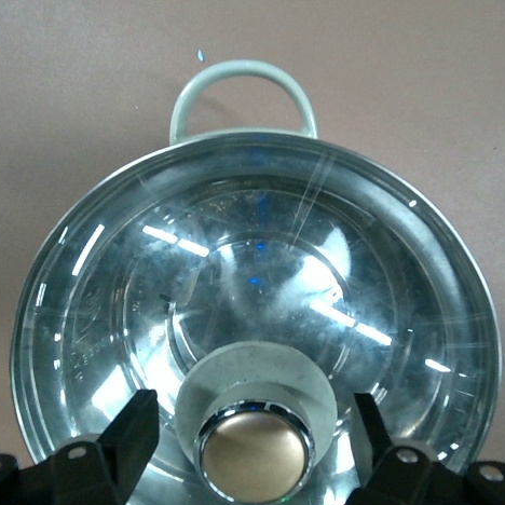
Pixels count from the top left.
What forward distance along the gripper's axis separates the fingertips from the lid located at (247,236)? A rough figure will do. -> Roughly 5 cm.
Per the end effector's camera, does it need to go up or down to point at the lid? -> Up.
